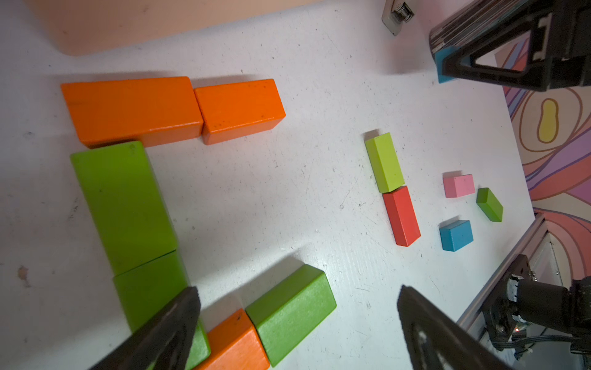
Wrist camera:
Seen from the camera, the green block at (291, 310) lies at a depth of 14.1cm.
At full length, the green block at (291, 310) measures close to 5.9cm.
